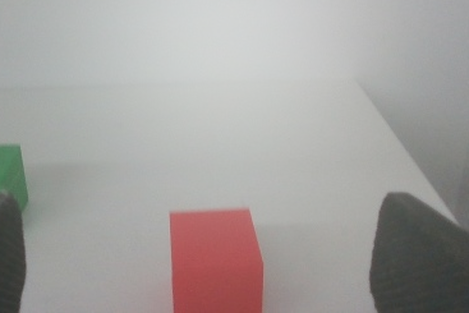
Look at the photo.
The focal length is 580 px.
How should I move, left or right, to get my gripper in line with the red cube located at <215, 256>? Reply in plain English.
Right.
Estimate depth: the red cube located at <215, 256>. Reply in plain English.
Roughly 12.5 in from the viewpoint.
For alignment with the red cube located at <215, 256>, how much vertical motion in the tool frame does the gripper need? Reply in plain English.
About 5.0 in down.
